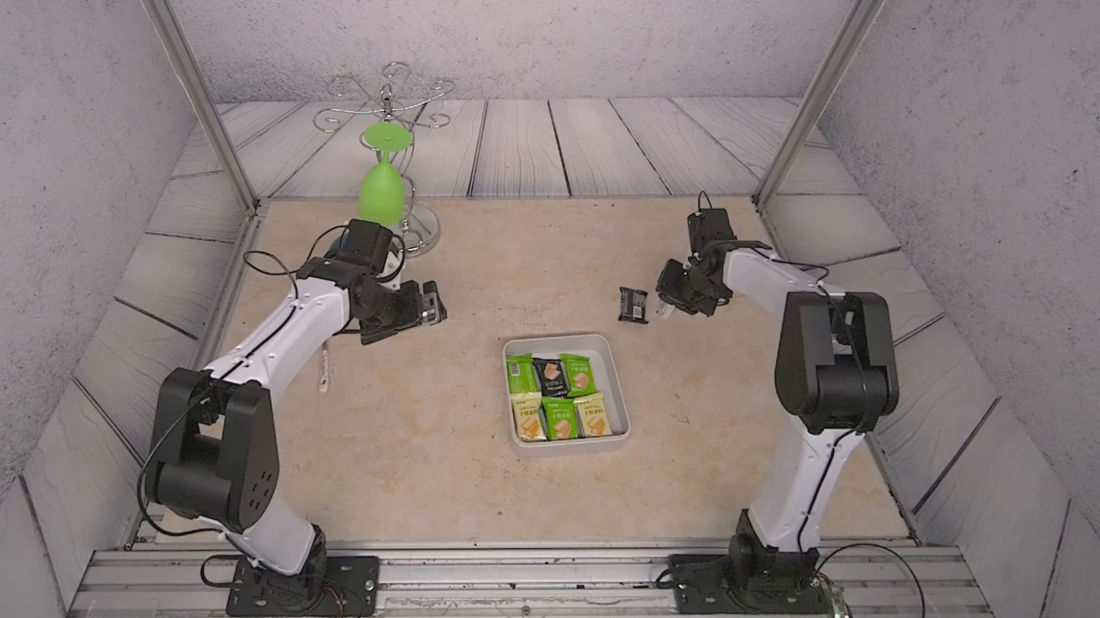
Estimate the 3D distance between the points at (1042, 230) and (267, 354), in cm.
89.5
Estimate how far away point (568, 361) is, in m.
0.96
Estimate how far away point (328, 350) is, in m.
0.99
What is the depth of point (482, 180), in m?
1.24
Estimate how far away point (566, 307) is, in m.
1.05
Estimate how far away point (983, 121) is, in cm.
72.8
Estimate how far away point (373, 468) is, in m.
0.86
